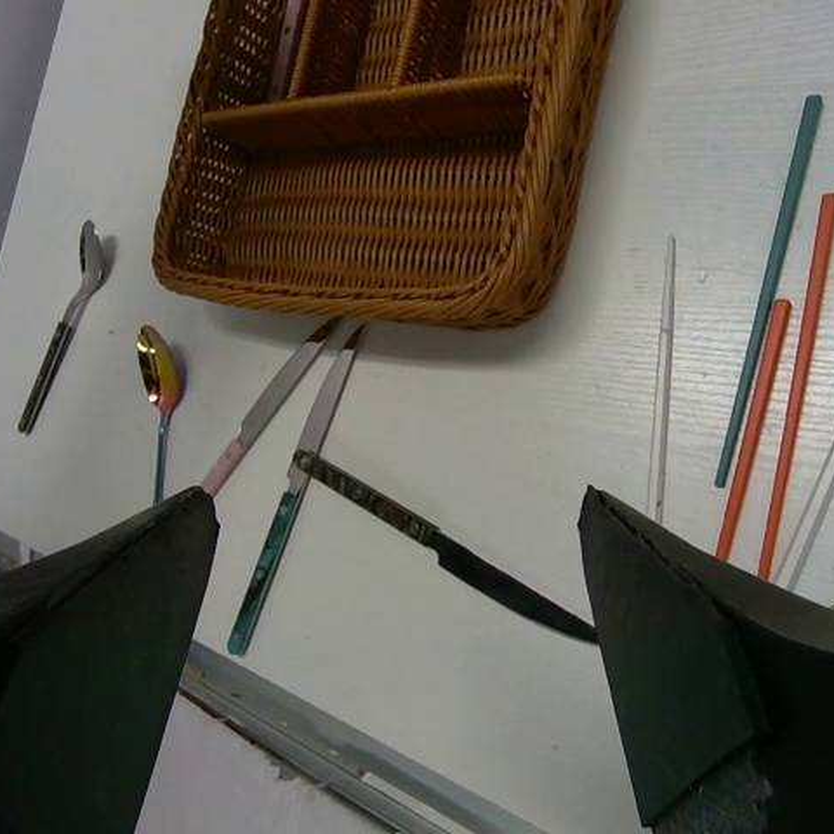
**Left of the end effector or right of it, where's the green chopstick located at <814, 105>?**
right

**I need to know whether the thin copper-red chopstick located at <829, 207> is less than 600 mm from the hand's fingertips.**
Yes.

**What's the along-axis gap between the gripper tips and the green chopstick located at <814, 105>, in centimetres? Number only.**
23.6

